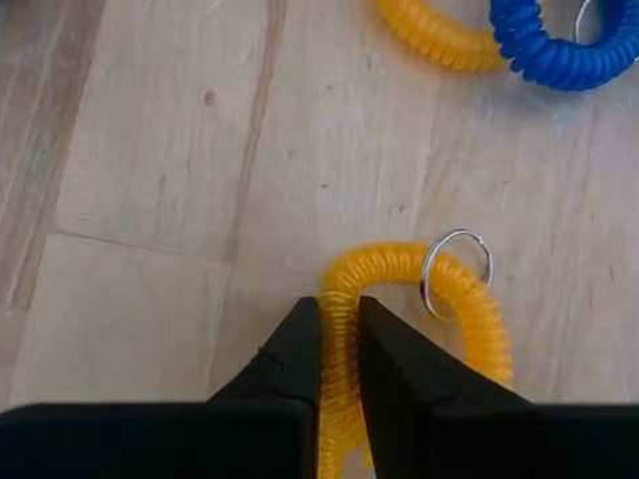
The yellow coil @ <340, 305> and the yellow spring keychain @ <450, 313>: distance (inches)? 1.2 inches
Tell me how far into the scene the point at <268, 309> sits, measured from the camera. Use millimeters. 111 millimeters
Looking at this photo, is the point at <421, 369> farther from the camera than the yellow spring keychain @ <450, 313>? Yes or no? No
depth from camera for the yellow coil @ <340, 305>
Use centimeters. 10.4 centimeters
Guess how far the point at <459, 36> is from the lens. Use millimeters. 115 millimeters
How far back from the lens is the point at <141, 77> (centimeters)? 11.0 centimeters
